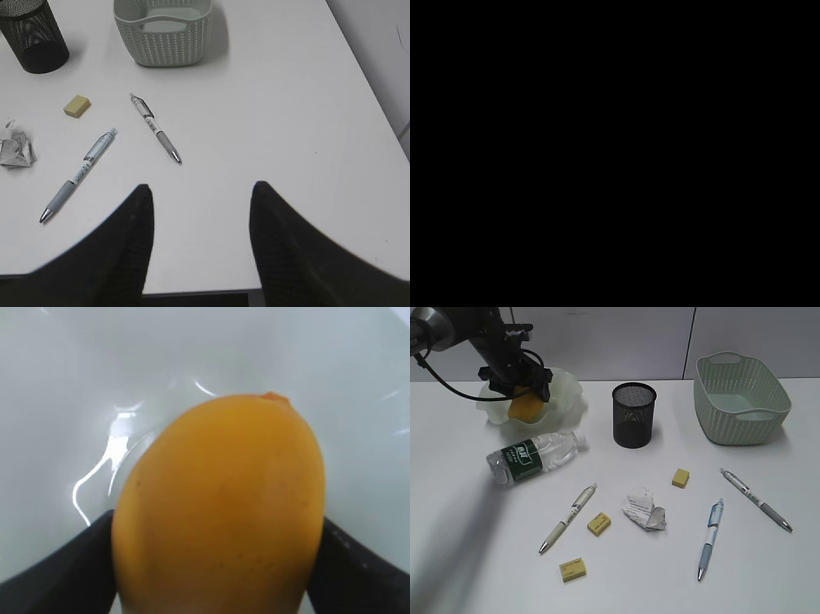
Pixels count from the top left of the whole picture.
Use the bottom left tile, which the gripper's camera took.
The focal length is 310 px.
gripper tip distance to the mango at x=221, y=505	1.8 inches
